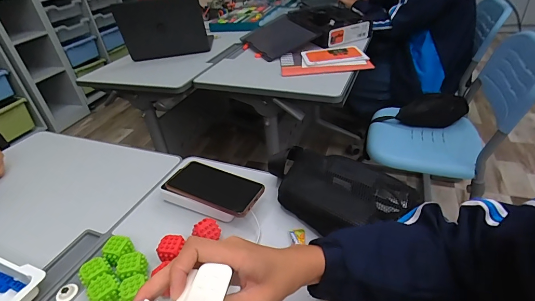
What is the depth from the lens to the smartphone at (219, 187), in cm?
53.3
